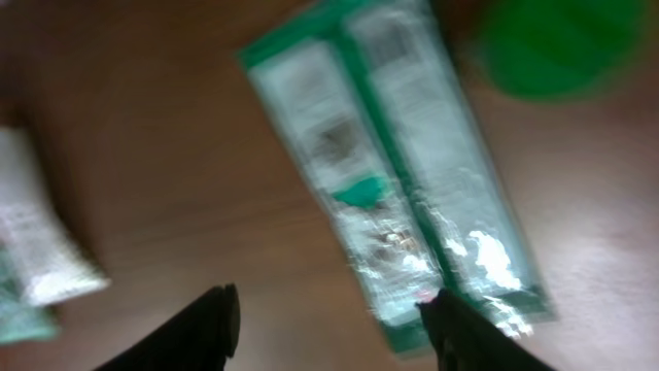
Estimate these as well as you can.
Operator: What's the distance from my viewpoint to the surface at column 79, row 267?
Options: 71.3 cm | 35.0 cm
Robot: 35.0 cm
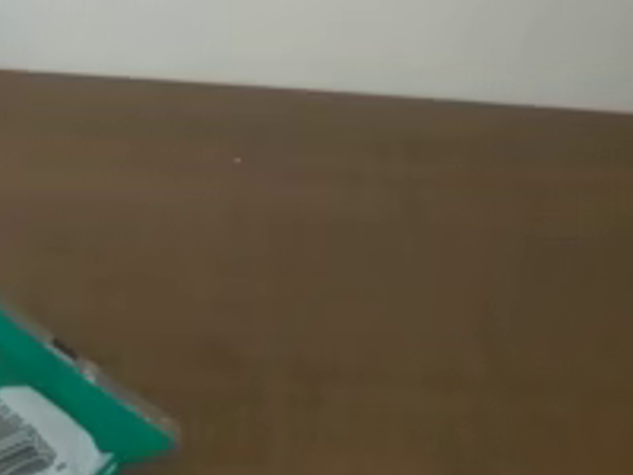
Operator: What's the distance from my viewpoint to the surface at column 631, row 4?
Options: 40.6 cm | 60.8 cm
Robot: 60.8 cm
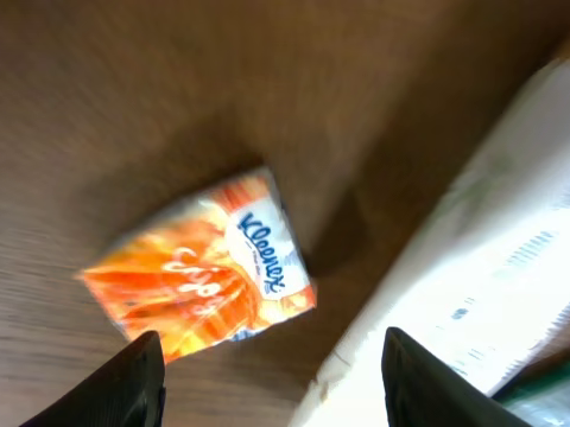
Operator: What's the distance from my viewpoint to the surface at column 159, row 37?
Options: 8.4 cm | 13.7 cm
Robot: 13.7 cm
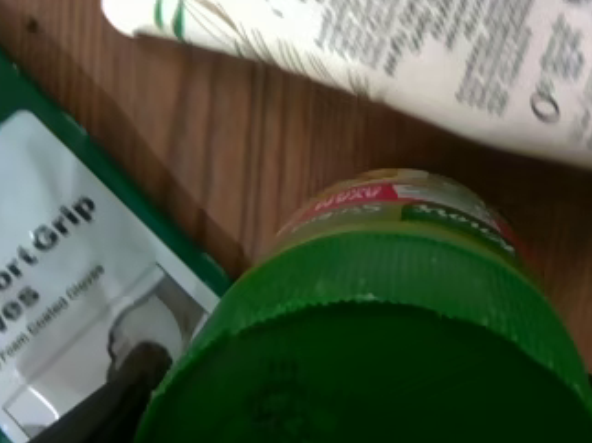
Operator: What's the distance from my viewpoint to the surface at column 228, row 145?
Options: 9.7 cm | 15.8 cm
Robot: 15.8 cm
